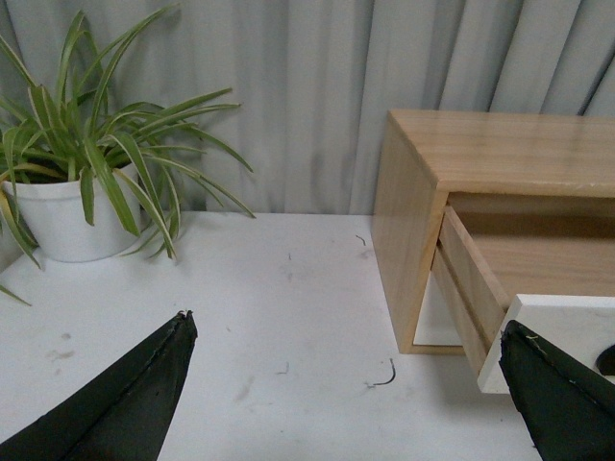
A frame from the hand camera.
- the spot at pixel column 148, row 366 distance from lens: 7.7cm.
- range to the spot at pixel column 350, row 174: 65.7cm.
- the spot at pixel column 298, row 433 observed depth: 34.4cm.
